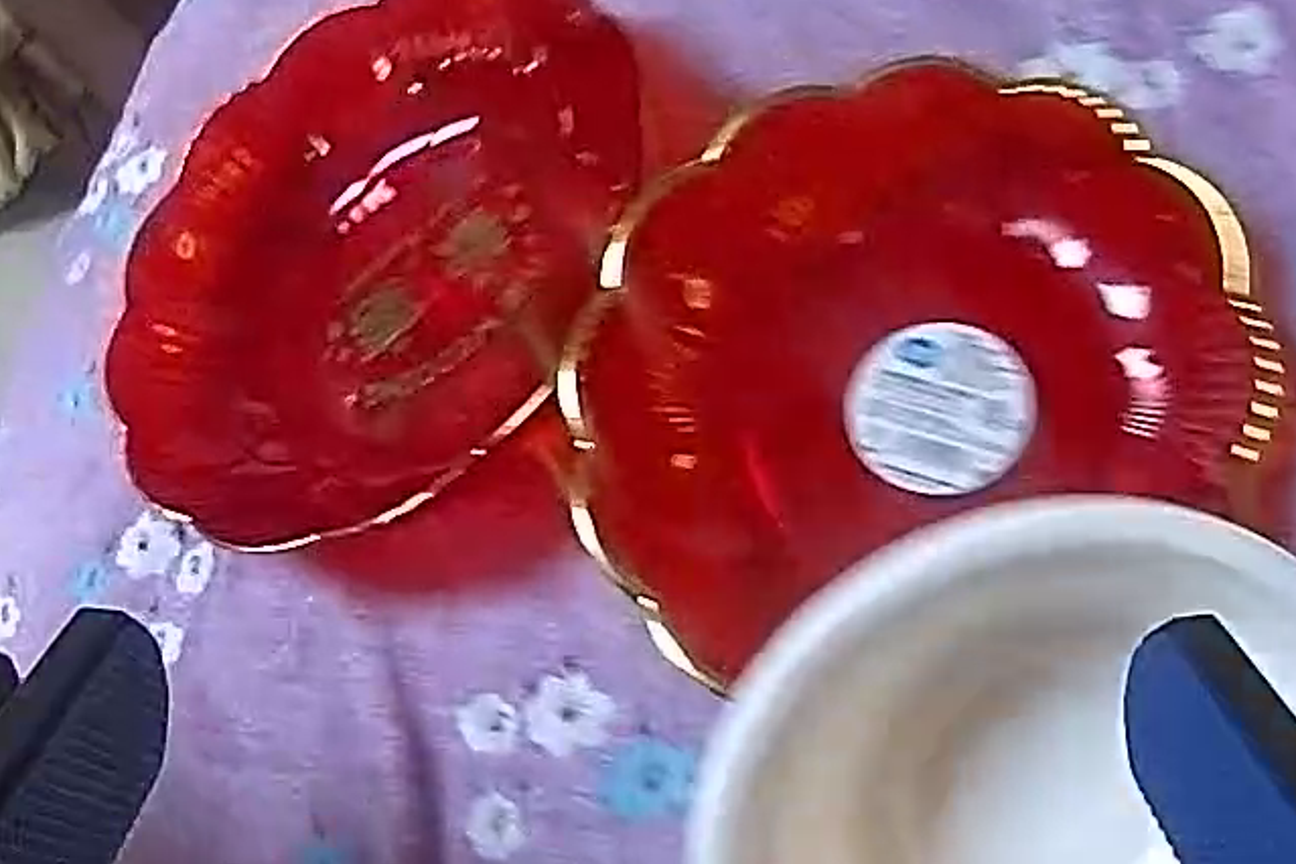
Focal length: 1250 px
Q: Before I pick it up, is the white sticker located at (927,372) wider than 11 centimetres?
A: No
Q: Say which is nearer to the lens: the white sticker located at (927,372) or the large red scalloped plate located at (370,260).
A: The white sticker
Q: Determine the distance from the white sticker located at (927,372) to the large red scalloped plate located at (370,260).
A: 20.0 centimetres
